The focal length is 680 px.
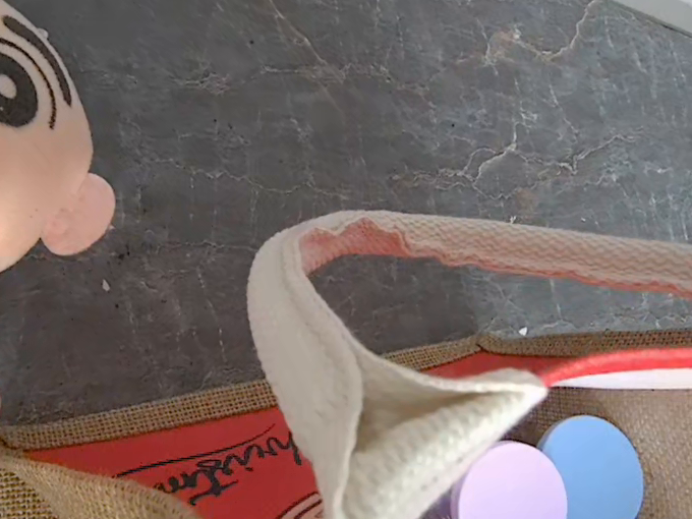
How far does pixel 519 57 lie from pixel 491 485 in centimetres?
26.4

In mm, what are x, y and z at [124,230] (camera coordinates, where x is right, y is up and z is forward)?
(-99, 12, 294)

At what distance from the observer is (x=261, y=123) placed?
33.4 centimetres

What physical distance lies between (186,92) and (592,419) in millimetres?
220

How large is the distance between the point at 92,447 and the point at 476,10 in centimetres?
30.9

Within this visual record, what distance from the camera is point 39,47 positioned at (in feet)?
0.73

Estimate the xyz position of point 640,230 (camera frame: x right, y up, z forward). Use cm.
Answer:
(18.3, 1.6, 45.8)

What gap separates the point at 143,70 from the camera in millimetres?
308

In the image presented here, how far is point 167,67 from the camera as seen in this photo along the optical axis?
31.4cm

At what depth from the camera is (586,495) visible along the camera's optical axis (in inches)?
10.60

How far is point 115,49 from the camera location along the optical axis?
0.994ft

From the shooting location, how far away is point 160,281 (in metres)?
0.30

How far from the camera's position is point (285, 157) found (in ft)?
1.11

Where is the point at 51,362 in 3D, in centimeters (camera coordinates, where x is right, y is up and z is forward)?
(-12.3, -4.0, 27.0)

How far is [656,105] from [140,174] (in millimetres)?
350

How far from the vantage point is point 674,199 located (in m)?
0.48
